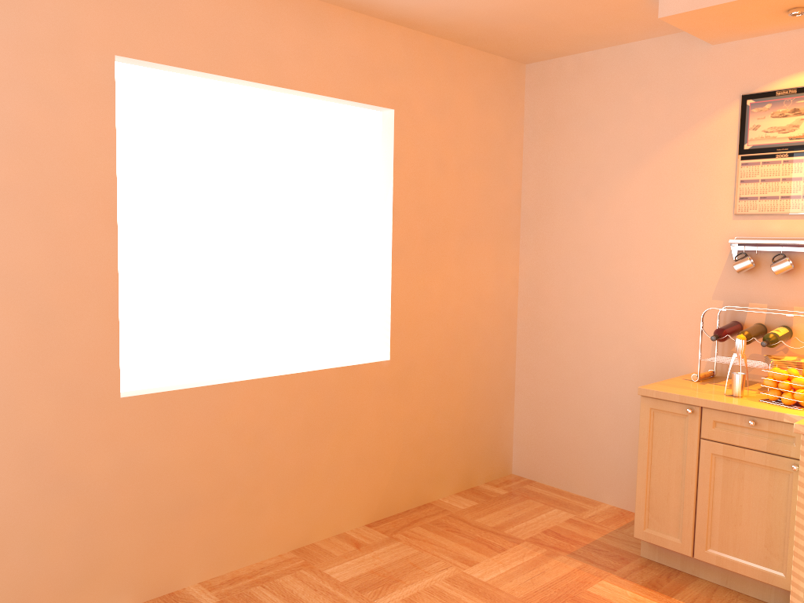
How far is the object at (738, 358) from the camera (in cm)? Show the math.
Opposite edges: (745, 337), (733, 396)
Actual size ≈ 27.8 cm
Size in the image = √((745 - 733)² + (396 - 337)²) = 60 px
Focal length ≈ 700 px
Depth = focal length × actual size / size in the image = 700 × 27.8 / 60 = 324.3 cm
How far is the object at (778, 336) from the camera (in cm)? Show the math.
Opposite edges: (761, 344), (791, 329)
Actual size ≈ 16.2 cm
Size in the image = √((791 - 761)² + (344 - 329)²) = 34 px
Depth = focal length × actual size / size in the image = 700 × 16.2 / 34 = 333.5 cm
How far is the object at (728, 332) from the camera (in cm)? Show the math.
Opposite edges: (710, 339), (742, 324)
Actual size ≈ 17.5 cm
Size in the image = √((742 - 710)² + (339 - 324)²) = 35 px
Depth = focal length × actual size / size in the image = 700 × 17.5 / 35 = 350.0 cm
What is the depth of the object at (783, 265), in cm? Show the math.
Opposite edges: (771, 268), (791, 259)
Actual size ≈ 10.6 cm
Size in the image = √((791 - 771)² + (268 - 259)²) = 22 px
Depth = focal length × actual size / size in the image = 700 × 10.6 / 22 = 337.3 cm
